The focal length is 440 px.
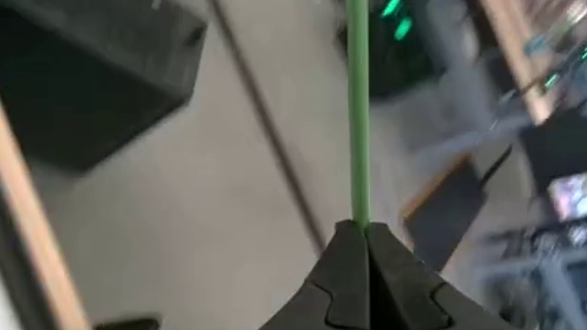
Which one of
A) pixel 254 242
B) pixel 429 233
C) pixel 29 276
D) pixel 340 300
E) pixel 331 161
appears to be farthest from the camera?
pixel 429 233

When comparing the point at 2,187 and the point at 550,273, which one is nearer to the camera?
the point at 2,187

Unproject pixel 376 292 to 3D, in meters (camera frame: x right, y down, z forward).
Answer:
(0.016, 0.024, 0.082)

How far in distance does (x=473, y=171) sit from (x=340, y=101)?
1714mm

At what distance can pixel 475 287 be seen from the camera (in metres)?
2.93

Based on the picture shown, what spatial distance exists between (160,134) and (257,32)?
79.6cm

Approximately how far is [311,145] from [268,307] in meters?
0.80

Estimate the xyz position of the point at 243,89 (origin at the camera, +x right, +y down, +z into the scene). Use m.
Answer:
(-0.205, -0.317, 1.865)

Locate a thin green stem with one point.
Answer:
(358, 85)

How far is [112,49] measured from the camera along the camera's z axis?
79.9cm

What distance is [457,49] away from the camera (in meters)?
2.42

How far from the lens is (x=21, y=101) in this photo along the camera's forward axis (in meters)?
0.91

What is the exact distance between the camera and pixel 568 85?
7.922ft

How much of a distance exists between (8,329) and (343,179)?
6.329 feet

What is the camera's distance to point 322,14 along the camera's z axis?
99.96 inches

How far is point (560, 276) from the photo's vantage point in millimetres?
2604

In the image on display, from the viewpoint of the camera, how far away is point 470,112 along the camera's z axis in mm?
2510

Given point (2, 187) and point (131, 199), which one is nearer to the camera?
point (2, 187)
